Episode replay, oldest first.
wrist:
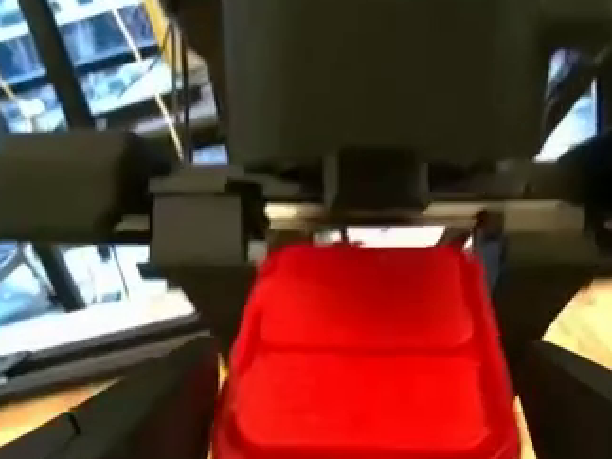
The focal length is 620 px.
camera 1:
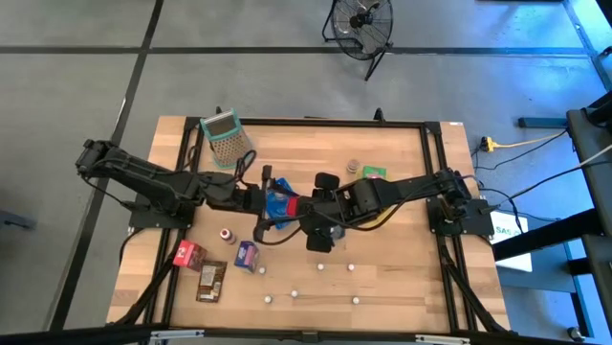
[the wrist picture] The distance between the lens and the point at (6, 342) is 0.77 metres.
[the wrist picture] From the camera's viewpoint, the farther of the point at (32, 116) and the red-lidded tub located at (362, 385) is the point at (32, 116).
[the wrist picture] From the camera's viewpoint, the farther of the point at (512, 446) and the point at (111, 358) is the point at (111, 358).
